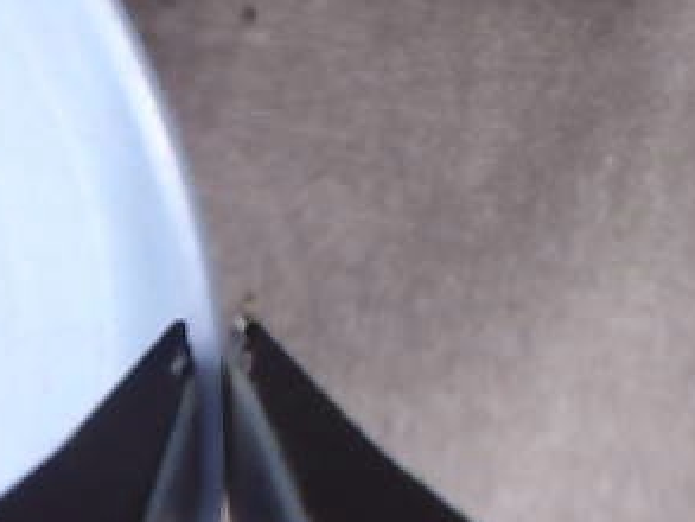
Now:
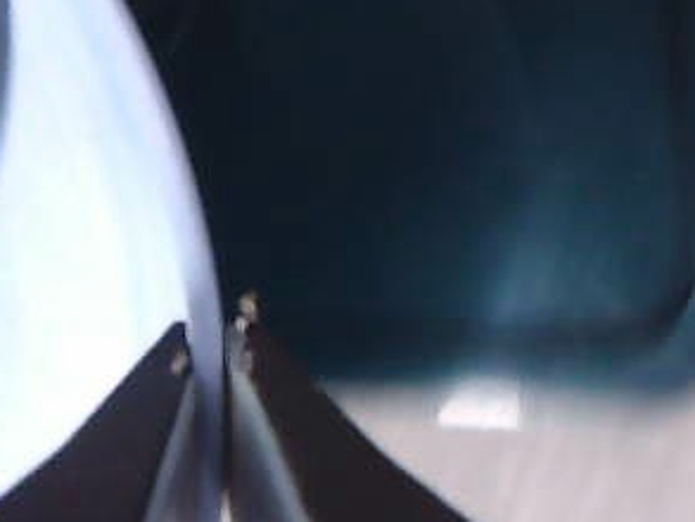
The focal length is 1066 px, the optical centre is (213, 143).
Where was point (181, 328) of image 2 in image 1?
on the gripper
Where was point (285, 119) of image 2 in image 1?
out of view
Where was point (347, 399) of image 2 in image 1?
out of view
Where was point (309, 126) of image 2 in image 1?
out of view
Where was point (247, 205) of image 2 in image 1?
out of view
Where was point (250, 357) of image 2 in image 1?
on the gripper
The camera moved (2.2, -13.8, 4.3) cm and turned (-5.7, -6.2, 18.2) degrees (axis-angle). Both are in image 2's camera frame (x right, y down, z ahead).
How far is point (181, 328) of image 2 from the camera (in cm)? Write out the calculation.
Same point in image 1: it moves with the camera, so can't triangulate
Depth: about 12.4 cm
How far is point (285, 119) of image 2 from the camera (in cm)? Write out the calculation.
Same point in image 1: out of view, so can't triangulate
Depth: about 21.2 cm
